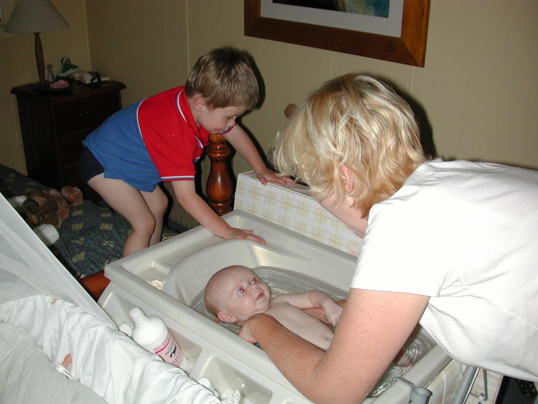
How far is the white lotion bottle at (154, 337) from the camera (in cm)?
95.9
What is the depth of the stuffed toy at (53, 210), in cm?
205.9
